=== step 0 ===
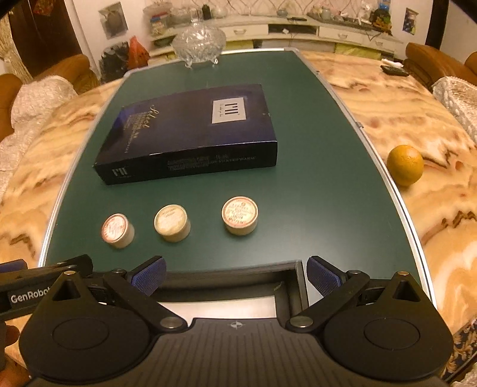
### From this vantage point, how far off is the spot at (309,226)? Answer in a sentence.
The camera's distance to the spot at (309,226) comes out to 10.5 inches.

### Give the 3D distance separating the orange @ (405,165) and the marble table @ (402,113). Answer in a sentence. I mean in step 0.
Measured point to point, the orange @ (405,165) and the marble table @ (402,113) are 11.3 inches apart.

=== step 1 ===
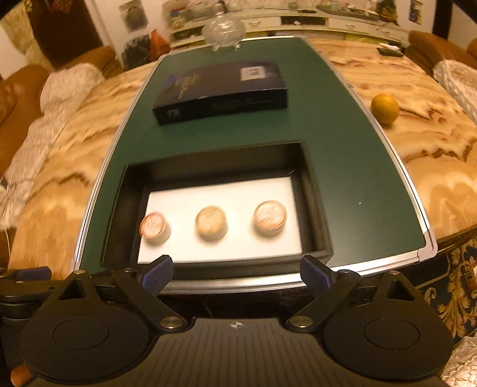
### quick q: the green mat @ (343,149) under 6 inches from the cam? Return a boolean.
False

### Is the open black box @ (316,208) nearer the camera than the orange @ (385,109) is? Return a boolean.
True

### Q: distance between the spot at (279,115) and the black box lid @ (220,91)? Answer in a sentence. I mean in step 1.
The direct distance between the spot at (279,115) and the black box lid @ (220,91) works out to 5.0 inches.

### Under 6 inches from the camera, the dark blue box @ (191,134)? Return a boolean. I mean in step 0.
False

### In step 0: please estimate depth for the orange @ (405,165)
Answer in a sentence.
The orange @ (405,165) is at a depth of 10.3 inches.

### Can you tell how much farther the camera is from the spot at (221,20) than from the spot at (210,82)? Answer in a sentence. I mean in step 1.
The distance from the camera to the spot at (221,20) exceeds that to the spot at (210,82) by 5.1 inches.

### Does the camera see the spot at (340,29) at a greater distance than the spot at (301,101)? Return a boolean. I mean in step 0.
True

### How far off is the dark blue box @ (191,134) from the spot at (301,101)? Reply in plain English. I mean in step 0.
Straight-line distance, the spot at (301,101) to the dark blue box @ (191,134): 10.1 inches.

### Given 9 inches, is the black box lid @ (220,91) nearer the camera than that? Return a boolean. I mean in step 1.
False

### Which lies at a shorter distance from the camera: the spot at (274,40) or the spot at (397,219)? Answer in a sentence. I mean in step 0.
The nearer to the camera, of the spot at (274,40) and the spot at (397,219), is the spot at (397,219).

